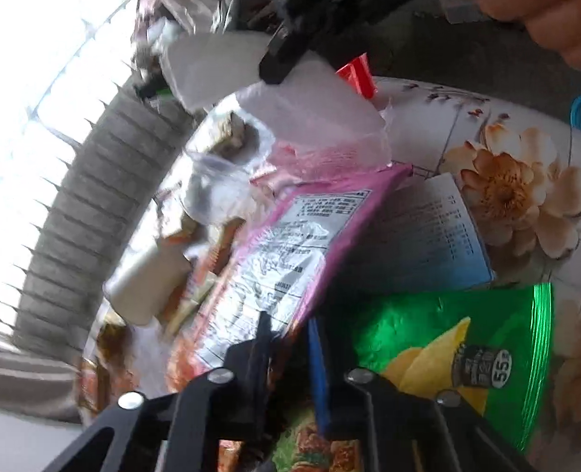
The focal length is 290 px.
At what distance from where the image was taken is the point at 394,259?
5.67 inches

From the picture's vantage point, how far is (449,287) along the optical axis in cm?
12.2

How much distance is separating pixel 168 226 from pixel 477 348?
29.4 cm

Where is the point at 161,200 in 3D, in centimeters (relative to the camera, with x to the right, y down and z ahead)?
(-15.1, -4.3, 31.4)

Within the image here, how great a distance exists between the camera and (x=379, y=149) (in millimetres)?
170

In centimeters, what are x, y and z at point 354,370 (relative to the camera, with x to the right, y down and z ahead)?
(1.9, 3.9, 7.7)

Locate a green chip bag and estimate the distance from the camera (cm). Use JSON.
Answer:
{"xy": [473, 326], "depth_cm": 9.0}

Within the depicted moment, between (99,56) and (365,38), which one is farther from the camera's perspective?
(99,56)

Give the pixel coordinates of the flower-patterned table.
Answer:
(543, 124)

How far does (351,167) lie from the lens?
0.583ft

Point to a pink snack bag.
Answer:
[308,237]

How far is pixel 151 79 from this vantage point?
3.836 feet

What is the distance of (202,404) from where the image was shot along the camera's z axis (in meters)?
0.06

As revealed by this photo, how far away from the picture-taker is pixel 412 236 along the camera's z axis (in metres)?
0.14

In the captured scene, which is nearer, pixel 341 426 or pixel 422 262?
pixel 341 426

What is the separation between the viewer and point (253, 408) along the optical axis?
6.5 cm

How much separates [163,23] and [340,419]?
1.37 m

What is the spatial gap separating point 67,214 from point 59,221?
2.75 inches

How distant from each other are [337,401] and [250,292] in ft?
0.27

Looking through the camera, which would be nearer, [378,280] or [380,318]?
[380,318]
